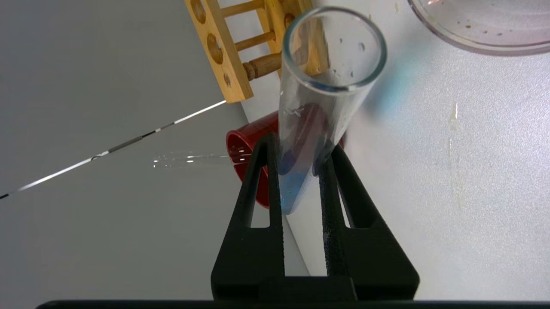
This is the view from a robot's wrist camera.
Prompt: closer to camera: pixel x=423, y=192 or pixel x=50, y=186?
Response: pixel x=423, y=192

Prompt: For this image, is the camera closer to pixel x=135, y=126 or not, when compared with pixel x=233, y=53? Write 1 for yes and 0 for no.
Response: 0

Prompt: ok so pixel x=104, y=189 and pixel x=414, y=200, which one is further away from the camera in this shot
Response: pixel x=104, y=189

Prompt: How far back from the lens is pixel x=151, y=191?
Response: 0.395 meters

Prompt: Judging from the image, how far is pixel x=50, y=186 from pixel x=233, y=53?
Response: 0.309 meters

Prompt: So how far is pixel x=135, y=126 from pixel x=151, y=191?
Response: 0.094 meters

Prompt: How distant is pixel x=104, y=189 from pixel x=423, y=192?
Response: 0.375 meters

